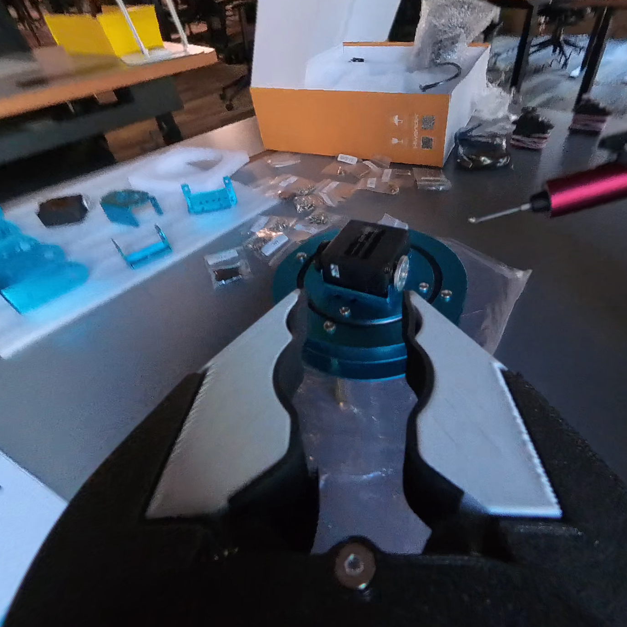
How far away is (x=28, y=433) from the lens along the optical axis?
0.272m

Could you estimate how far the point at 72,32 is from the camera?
1322 millimetres

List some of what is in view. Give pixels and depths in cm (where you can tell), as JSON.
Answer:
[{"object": "clear plastic bag", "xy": [486, 303]}, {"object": "black servo", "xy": [365, 256], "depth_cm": 19.9}, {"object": "screwdriver", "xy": [609, 188], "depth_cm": 16.2}, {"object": "white foam sheet", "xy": [18, 332], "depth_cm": 34.8}, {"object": "grey table", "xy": [585, 318], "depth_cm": 26.9}]

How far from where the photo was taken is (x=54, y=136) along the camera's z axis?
44.57 inches

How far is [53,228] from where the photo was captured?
1.573 feet

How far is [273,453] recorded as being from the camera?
0.072m

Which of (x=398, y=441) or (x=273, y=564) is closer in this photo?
(x=273, y=564)

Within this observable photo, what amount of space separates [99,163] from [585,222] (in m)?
1.672

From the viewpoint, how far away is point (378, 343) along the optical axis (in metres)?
0.186

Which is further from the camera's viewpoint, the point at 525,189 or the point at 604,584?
the point at 525,189

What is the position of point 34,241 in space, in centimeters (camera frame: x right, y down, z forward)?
(-28.7, -7.4, 43.5)

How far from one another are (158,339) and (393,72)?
601 mm

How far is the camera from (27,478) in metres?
0.248

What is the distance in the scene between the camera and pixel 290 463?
7.1 centimetres

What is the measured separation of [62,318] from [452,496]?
37.8 cm

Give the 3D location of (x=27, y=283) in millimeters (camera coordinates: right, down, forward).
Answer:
(-243, -24, 358)

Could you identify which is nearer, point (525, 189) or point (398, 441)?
point (398, 441)

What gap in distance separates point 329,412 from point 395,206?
11.07 inches
